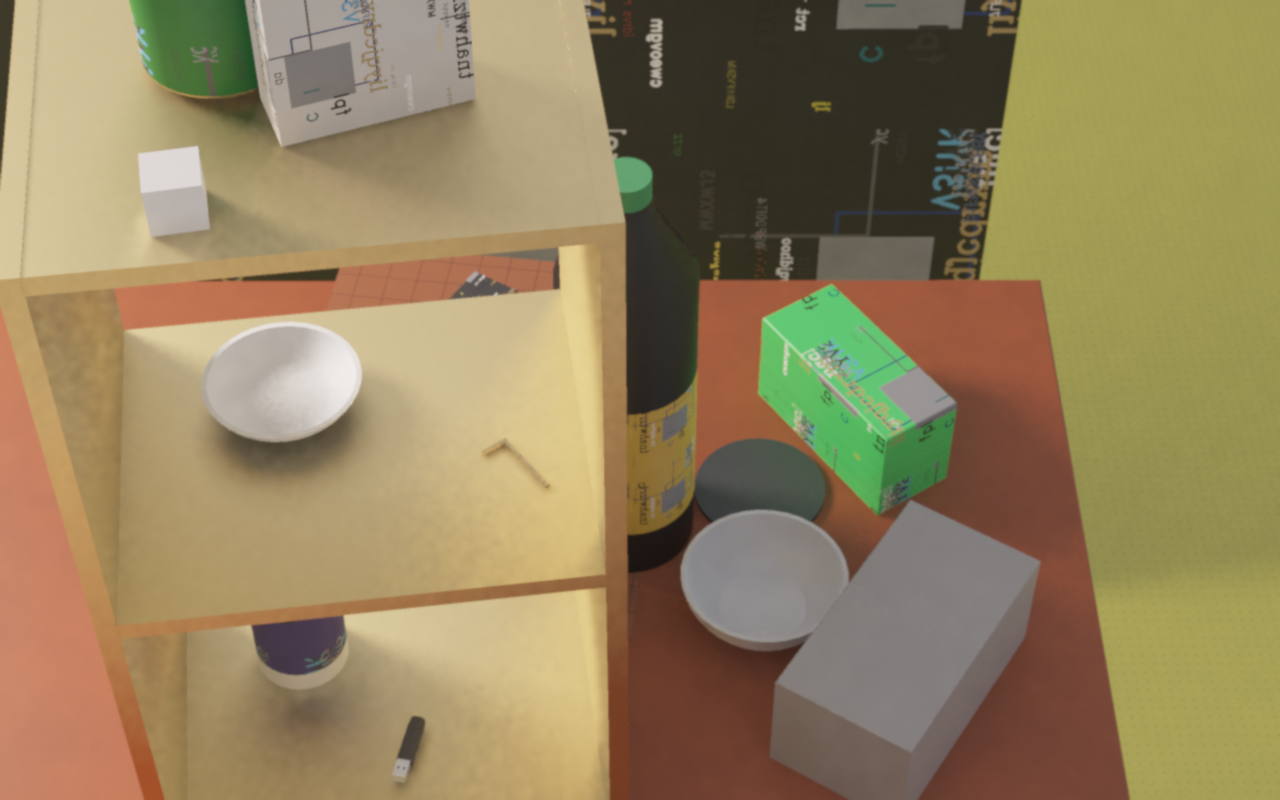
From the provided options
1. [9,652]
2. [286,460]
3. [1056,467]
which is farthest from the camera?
[1056,467]

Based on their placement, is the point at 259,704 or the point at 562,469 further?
the point at 259,704

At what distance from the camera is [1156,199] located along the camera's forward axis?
2853mm

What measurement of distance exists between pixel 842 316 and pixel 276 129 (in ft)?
2.009

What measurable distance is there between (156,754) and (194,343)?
0.230 m

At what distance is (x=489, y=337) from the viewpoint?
1297 millimetres

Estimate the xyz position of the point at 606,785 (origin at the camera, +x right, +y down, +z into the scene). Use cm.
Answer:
(-2.0, 22.8, 135.4)

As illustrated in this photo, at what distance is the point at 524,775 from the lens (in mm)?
1389

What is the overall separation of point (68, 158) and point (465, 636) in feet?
1.715

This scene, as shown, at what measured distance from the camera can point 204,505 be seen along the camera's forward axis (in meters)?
1.213

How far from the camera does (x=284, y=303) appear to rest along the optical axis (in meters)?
1.680

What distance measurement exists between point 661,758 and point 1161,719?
1055mm

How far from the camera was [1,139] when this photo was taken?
76.44 inches

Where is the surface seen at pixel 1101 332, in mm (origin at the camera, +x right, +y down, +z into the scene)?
(543, -79, 2697)

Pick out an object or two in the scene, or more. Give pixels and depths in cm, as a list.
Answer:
- bowl (762, 578): 150.2 cm
- coaster (759, 480): 155.9 cm

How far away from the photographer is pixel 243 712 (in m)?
1.420

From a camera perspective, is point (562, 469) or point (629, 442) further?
point (629, 442)

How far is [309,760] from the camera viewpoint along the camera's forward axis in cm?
139.7
